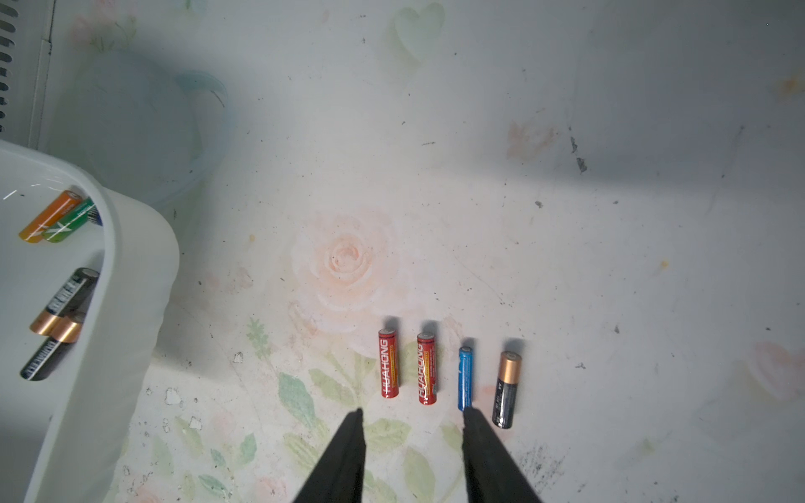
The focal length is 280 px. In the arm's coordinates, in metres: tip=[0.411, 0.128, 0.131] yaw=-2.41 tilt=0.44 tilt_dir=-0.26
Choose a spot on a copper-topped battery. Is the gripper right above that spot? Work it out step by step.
Copper-topped battery: pixel (510, 359)
Going straight down, the gripper lands at: (444, 313)
Offset right in the image ≈ 0.047 m
Offset up in the image ≈ -0.023 m
Image right, in the arm's axes = (cos(yaw), sin(yaw)) = (cos(-2.41), sin(-2.41)) = (-0.744, -0.668)
Image up, in the arm's axes = (-sin(yaw), cos(yaw)) = (0.668, -0.744)
Move = offset right * image right + offset up * image up = 0.047 * (-0.744, -0.668) + (-0.023) * (0.668, -0.744) = (-0.050, -0.014) m
Goal = tip + move = (0.411, 0.128) + (-0.050, -0.014) = (0.361, 0.114) m
Distance to move = sqrt((-0.050)^2 + (-0.014)^2) = 0.052 m
Lined up (within 0.02 m)? 0.052 >= 0.02, so no
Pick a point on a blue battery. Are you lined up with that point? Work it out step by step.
Blue battery: pixel (465, 353)
Going straight down, the gripper lands at: (444, 313)
Offset right in the image ≈ 0.016 m
Offset up in the image ≈ -0.024 m
Image right, in the arm's axes = (cos(yaw), sin(yaw)) = (cos(-2.41), sin(-2.41)) = (-0.744, -0.668)
Image up, in the arm's axes = (-sin(yaw), cos(yaw)) = (0.668, -0.744)
Move = offset right * image right + offset up * image up = 0.016 * (-0.744, -0.668) + (-0.024) * (0.668, -0.744) = (-0.028, 0.007) m
Goal = tip + move = (0.411, 0.128) + (-0.028, 0.007) = (0.383, 0.135) m
Distance to move = sqrt((-0.028)^2 + 0.007^2) = 0.029 m
Lined up (within 0.02 m)? 0.029 >= 0.02, so no
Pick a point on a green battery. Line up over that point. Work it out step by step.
Green battery: pixel (76, 217)
Going straight down, the gripper lands at: (444, 313)
Offset right in the image ≈ -0.280 m
Offset up in the image ≈ 0.065 m
Image right, in the arm's axes = (cos(yaw), sin(yaw)) = (cos(-2.41), sin(-2.41)) = (-0.744, -0.668)
Image up, in the arm's axes = (-sin(yaw), cos(yaw)) = (0.668, -0.744)
Move = offset right * image right + offset up * image up = -0.280 * (-0.744, -0.668) + 0.065 * (0.668, -0.744) = (0.252, 0.139) m
Goal = tip + move = (0.411, 0.128) + (0.252, 0.139) = (0.663, 0.267) m
Distance to move = sqrt(0.252^2 + 0.139^2) = 0.288 m
Lined up before moving (within 0.02 m)? 0.288 >= 0.02, so no
